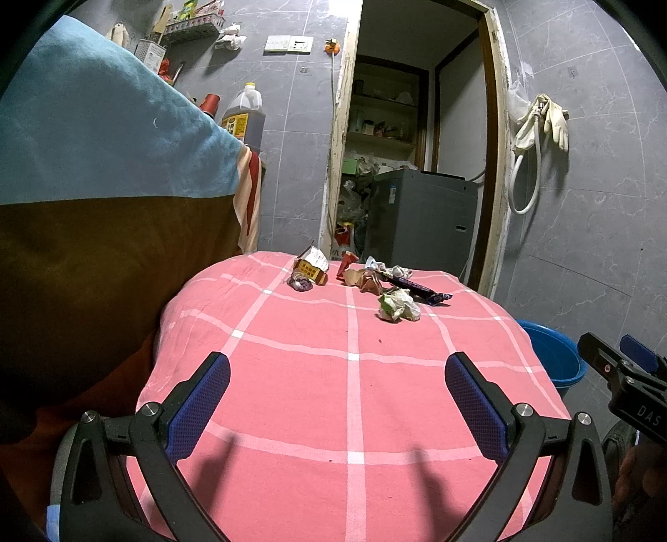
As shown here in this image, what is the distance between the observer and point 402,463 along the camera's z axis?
0.118 metres

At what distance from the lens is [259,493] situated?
0.091m

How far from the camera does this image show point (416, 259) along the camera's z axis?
4.206 ft

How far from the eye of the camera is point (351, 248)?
1.781 m

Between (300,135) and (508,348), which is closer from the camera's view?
(508,348)

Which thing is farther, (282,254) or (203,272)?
(282,254)

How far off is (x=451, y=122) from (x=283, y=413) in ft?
6.747

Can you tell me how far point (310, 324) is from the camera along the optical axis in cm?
25.7

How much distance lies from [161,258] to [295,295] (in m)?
0.177

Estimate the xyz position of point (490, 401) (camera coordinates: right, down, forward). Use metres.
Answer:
(0.054, 0.041, 0.069)

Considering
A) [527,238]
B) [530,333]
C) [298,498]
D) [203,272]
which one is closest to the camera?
[298,498]

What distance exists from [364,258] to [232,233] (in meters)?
1.268

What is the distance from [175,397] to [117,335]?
18.6 cm

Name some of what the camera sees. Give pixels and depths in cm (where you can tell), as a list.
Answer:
- blue bucket (550, 355)
- oil jug (246, 121): 56.5 cm
- small purple wrapper (301, 284): 35.8 cm
- dark blue wrapper (421, 288): 36.2 cm
- pink checked cloth (354, 396): 17.2 cm

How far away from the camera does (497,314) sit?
0.320 m

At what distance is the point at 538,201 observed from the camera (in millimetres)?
771

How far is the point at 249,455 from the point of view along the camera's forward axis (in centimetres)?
11.2

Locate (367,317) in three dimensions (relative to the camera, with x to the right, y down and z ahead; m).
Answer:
(0.037, 0.041, 0.283)
